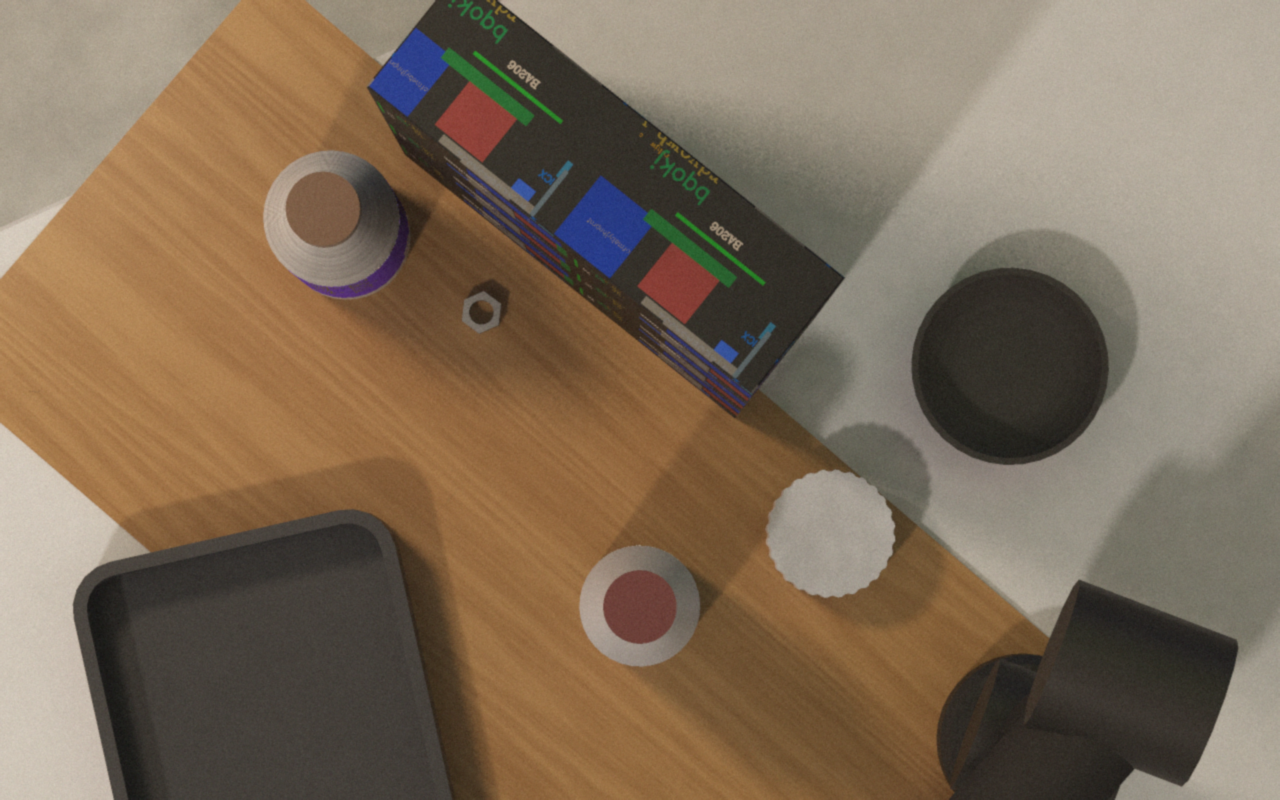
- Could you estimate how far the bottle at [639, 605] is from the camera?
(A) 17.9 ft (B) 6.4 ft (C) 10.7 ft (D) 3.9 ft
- B
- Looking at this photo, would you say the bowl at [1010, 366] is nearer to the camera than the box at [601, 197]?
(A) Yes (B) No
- B
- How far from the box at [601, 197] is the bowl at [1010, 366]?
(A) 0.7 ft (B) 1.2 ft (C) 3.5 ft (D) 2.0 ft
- B
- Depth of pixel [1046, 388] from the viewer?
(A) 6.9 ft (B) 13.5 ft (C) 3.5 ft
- A
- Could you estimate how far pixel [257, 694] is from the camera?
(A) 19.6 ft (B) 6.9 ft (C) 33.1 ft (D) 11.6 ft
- B
